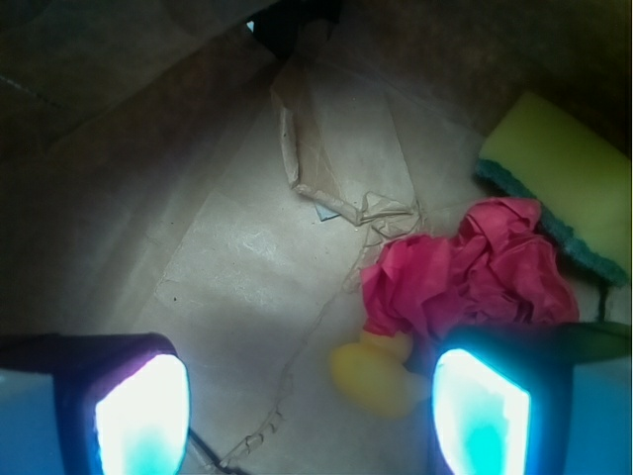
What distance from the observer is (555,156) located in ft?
0.287

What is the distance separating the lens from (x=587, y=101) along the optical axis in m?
0.103

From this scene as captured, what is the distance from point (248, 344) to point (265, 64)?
0.114 m

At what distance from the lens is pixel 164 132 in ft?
0.417

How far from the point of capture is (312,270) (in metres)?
0.126

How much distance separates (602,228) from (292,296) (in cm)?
9.8

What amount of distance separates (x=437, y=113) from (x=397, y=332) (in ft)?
0.287

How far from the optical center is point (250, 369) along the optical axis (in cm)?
12.3

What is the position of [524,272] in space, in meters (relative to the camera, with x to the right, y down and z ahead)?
(0.060, 0.008, 0.084)

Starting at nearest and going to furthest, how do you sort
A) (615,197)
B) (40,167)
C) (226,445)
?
(615,197) < (40,167) < (226,445)

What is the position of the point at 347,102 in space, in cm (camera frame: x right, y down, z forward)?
(1.9, -5.7, 13.1)

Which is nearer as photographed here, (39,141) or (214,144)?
(39,141)

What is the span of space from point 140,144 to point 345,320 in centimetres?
10.3

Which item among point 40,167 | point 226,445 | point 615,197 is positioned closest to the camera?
point 615,197

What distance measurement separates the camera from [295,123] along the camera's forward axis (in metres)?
0.125

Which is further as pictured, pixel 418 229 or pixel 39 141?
pixel 418 229

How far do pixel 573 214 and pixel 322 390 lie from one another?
9.7cm

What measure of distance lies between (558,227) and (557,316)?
2.4 cm

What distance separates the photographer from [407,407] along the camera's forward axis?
10.3cm

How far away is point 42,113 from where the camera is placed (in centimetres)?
8.1

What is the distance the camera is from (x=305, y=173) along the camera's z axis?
4.87 inches

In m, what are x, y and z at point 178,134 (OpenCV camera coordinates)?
(-0.050, -0.044, 0.131)
